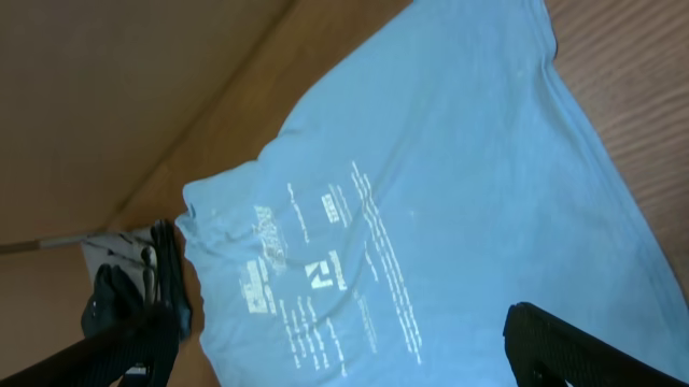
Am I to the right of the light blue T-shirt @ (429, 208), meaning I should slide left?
no
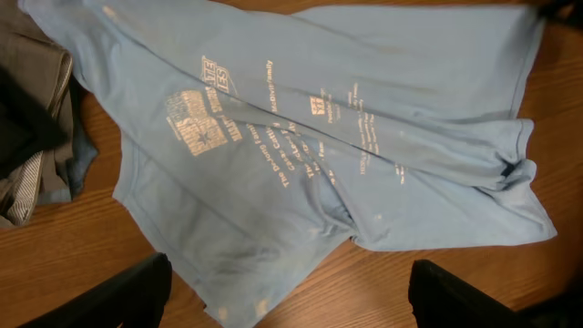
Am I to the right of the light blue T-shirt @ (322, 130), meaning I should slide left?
no
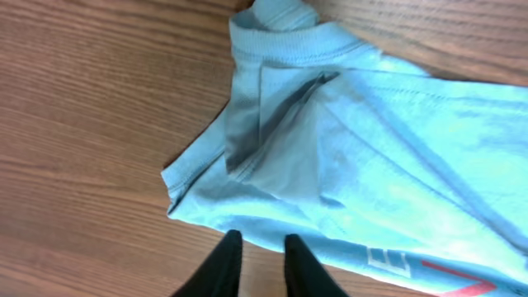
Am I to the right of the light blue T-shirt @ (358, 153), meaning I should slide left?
no
